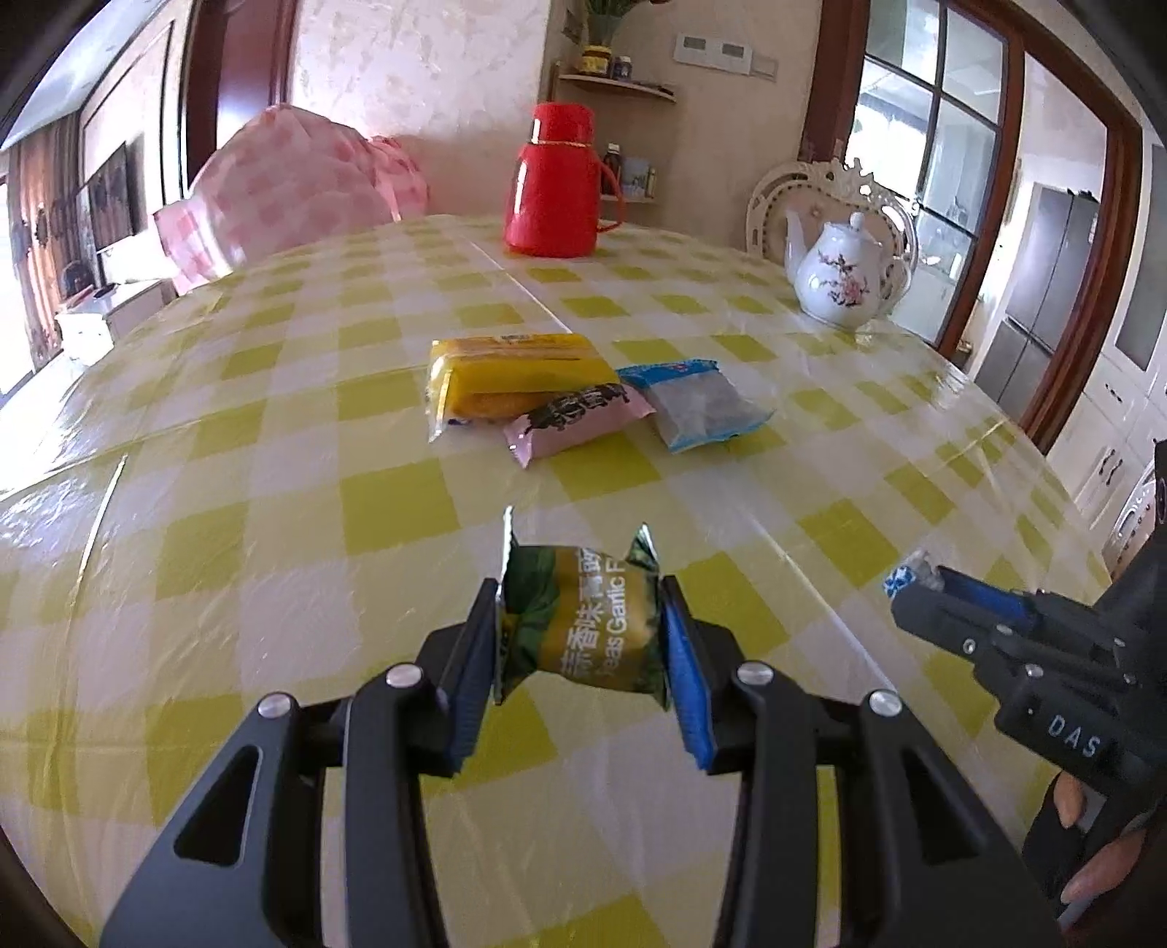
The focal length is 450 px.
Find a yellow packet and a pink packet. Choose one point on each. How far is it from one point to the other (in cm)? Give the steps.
Yellow packet: pixel (511, 375), depth ≈ 24.4 cm
Pink packet: pixel (577, 422), depth ≈ 24.3 cm
Difference across the image ≈ 4.6 cm
Depth difference = 24.4 − 24.3 = 0.1 cm
Distance = √(difference across the image² + depth difference²) = √(4.6² + 0.1²) = 4.6 cm
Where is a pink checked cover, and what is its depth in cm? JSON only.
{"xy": [292, 181], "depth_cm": 74.8}
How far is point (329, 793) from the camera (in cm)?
10.5
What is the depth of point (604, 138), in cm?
103.6
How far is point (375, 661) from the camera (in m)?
0.147
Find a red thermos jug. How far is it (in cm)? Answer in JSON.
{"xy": [559, 181], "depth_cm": 50.9}
